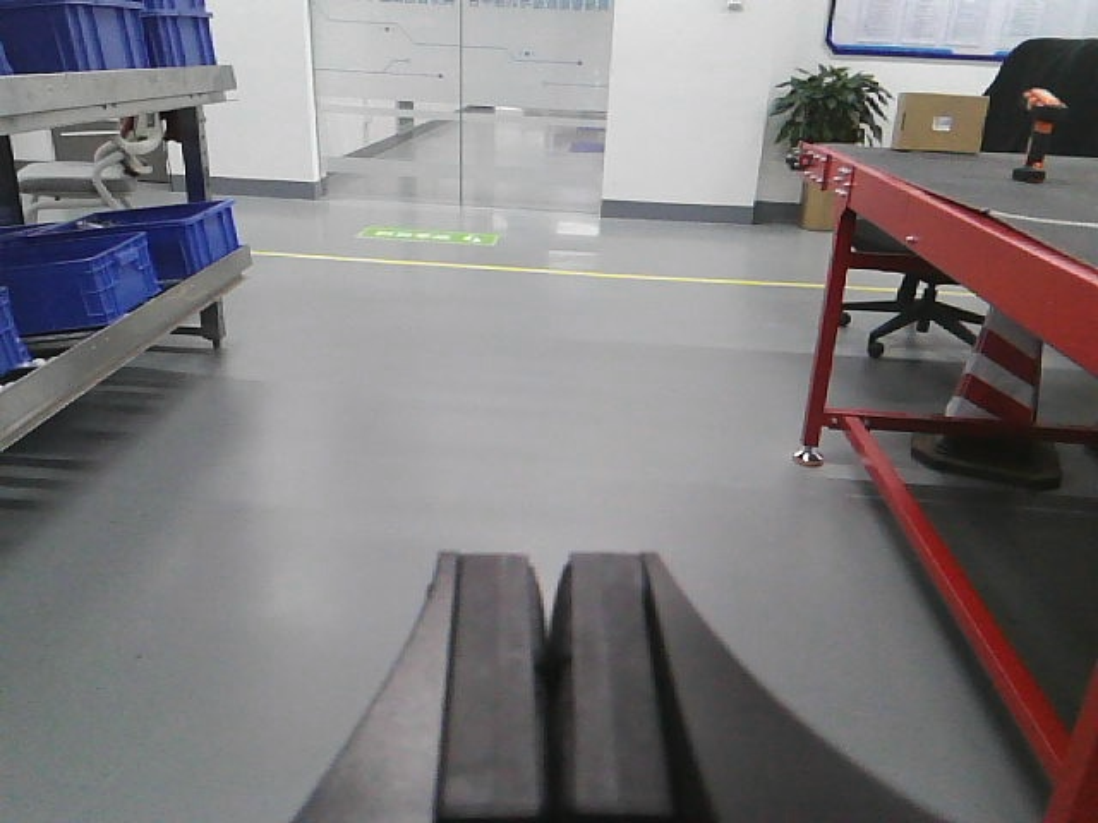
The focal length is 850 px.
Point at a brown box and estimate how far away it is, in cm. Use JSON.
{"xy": [932, 120], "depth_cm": 233.9}
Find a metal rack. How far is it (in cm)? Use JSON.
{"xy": [36, 102], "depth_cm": 163.7}
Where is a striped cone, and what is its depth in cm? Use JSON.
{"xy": [1001, 381], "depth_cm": 218.6}
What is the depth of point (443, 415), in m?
2.43
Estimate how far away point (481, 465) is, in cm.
216.2
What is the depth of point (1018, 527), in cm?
198.8
